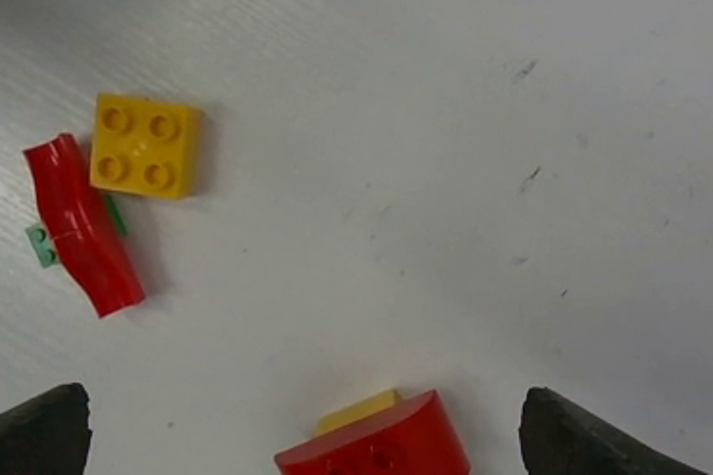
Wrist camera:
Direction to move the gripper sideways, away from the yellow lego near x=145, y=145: right.
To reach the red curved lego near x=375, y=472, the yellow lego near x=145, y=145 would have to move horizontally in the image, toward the right.
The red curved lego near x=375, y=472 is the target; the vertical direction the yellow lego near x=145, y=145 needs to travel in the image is down.
